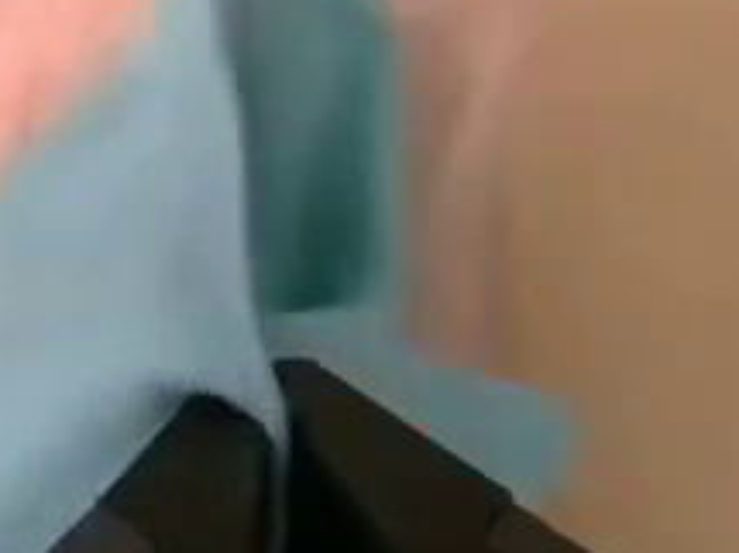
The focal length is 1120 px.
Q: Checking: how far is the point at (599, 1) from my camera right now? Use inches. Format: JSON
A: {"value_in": 10.4}
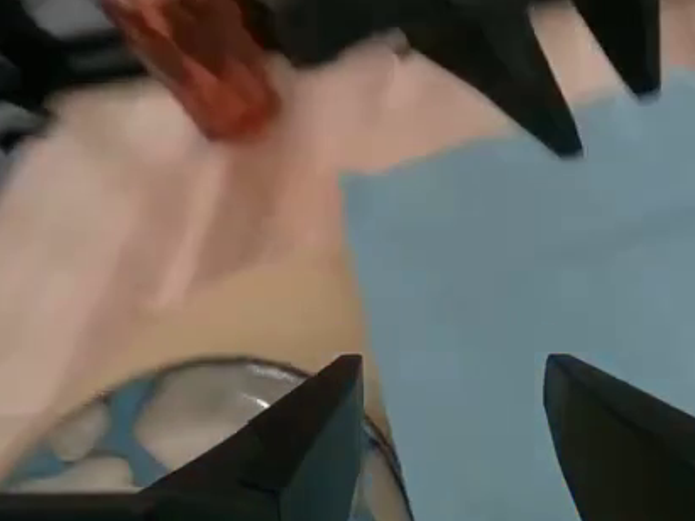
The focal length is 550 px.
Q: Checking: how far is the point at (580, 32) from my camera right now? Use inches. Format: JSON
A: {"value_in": 14.8}
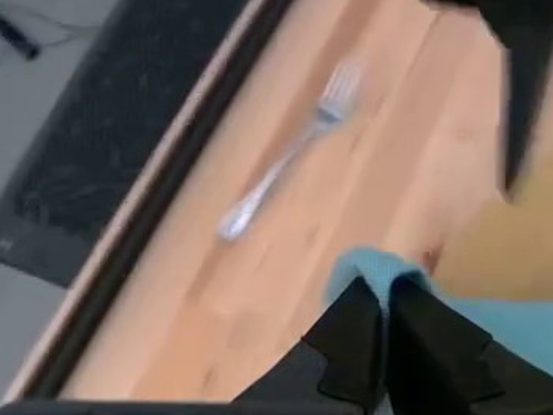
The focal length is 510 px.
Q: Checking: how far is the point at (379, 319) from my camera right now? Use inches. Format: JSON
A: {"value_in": 3.3}
